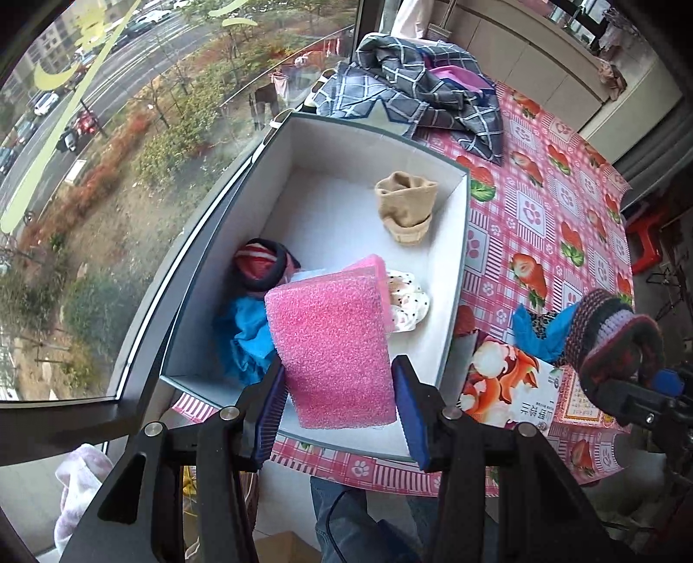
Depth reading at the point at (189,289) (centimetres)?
17.7 centimeters
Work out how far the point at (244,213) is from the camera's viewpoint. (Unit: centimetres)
22.8 centimeters
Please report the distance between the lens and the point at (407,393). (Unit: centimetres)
9.1 centimeters
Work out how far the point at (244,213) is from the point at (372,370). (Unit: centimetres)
19.3 centimeters
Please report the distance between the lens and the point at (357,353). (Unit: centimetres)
10.3 centimeters
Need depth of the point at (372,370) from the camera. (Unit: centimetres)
10.4 centimeters
